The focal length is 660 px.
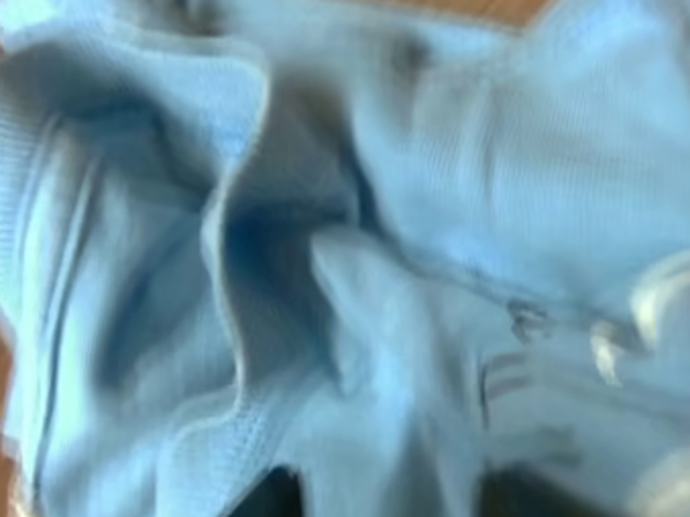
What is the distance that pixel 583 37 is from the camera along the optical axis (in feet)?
0.450

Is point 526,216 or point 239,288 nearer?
point 526,216

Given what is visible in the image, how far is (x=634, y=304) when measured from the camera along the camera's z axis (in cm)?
13.0

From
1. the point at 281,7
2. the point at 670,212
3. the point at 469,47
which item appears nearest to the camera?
the point at 670,212

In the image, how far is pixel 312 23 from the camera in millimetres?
171

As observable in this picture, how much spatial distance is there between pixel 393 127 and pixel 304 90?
0.089 feet

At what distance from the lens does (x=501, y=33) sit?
0.147m

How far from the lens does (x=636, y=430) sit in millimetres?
128

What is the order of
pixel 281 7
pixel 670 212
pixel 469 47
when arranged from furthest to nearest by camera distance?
pixel 281 7 → pixel 469 47 → pixel 670 212

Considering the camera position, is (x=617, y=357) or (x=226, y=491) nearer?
(x=617, y=357)

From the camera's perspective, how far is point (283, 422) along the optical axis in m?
0.161

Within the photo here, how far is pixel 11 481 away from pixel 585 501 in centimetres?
19.2

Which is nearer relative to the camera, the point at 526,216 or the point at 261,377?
the point at 526,216

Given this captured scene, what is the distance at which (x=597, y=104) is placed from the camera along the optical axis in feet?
0.440

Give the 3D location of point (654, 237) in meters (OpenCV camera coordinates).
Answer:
(0.061, -0.004, 0.127)

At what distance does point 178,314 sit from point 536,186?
0.315 feet

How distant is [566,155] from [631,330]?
0.125ft

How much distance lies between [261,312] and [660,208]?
9.1 cm

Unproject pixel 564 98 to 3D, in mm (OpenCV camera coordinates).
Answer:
(47, -34, 138)

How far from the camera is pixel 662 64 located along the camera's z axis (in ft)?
0.420

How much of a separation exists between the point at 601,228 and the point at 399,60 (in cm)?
6.3

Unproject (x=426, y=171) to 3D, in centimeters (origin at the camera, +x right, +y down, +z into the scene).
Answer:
(1.9, -2.0, 14.9)

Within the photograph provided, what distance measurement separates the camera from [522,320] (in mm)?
141
